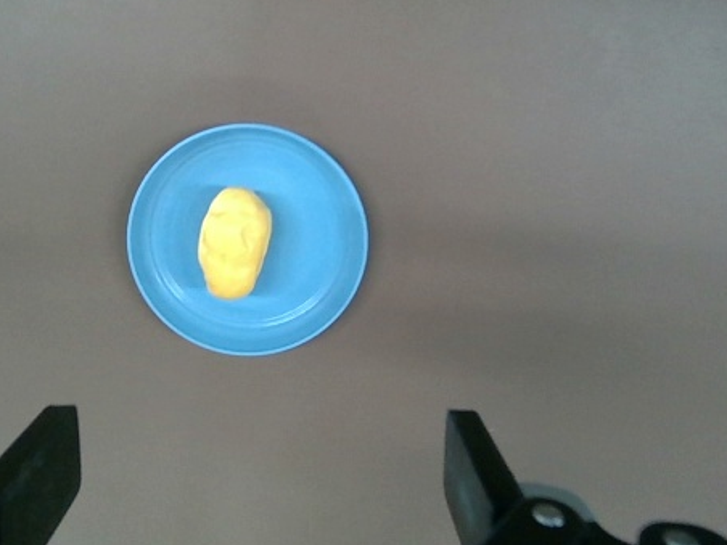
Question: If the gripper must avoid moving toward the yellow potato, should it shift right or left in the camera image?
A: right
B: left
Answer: A

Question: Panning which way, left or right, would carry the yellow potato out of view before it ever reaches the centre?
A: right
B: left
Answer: A

